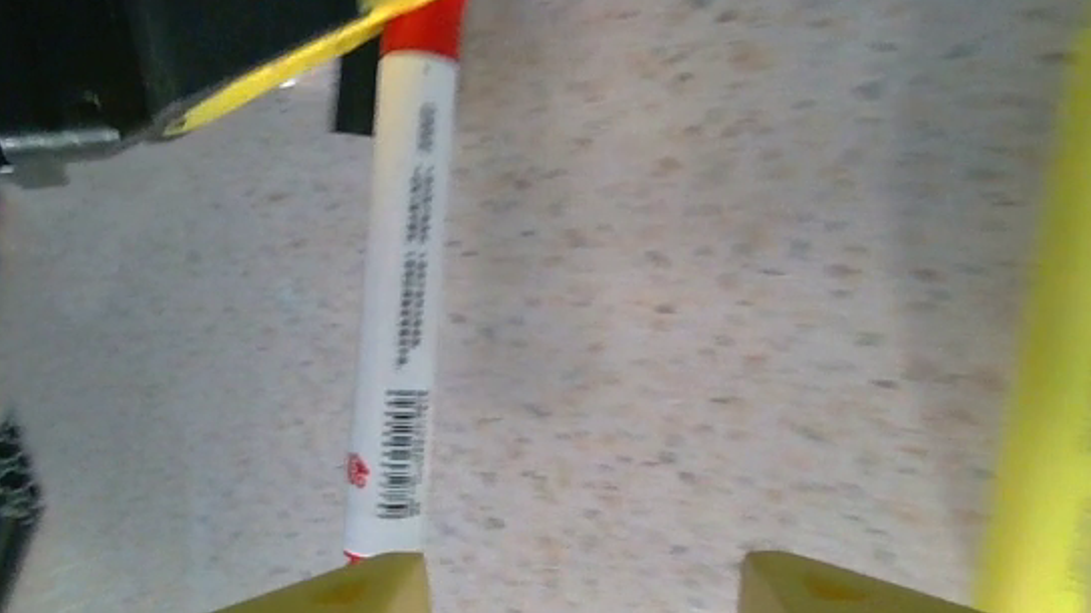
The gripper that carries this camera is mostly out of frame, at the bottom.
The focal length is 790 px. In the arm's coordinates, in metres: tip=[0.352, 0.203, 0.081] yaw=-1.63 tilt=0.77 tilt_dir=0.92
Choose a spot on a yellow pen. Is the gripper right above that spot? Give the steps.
Yellow pen: at (1081, 272)
Where the gripper would land: (816, 465)
Gap right in the image ≈ 0.043 m
Gap up in the image ≈ 0.037 m
Image right, in the arm's axes = (cos(yaw), sin(yaw)) = (cos(-1.63), sin(-1.63)) = (-0.059, -0.998)
Image up, in the arm's axes = (-sin(yaw), cos(yaw)) = (0.998, -0.059)
Move = gap right * image right + gap up * image up = 0.043 * (-0.059, -0.998) + 0.037 * (0.998, -0.059) = (0.034, -0.045) m
Target = tip + move = (0.352, 0.203) + (0.034, -0.045) = (0.386, 0.158) m
Length of the move = sqrt(0.034^2 + (-0.045)^2) = 0.056 m
Lined up (within 0.02 m)? 0.056 >= 0.02, so no
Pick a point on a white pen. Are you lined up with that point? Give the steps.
White pen: at (404, 312)
Where the gripper would land: (816, 465)
Gap right in the image ≈ -0.065 m
Gap up in the image ≈ 0.029 m
Image right, in the arm's axes = (cos(yaw), sin(yaw)) = (cos(-1.63), sin(-1.63)) = (-0.059, -0.998)
Image up, in the arm's axes = (-sin(yaw), cos(yaw)) = (0.998, -0.059)
Move = gap right * image right + gap up * image up = -0.065 * (-0.059, -0.998) + 0.029 * (0.998, -0.059) = (0.033, 0.063) m
Target = tip + move = (0.352, 0.203) + (0.033, 0.063) = (0.385, 0.266) m
Length of the move = sqrt(0.033^2 + 0.063^2) = 0.071 m
Lined up (within 0.02 m)? 0.071 >= 0.02, so no
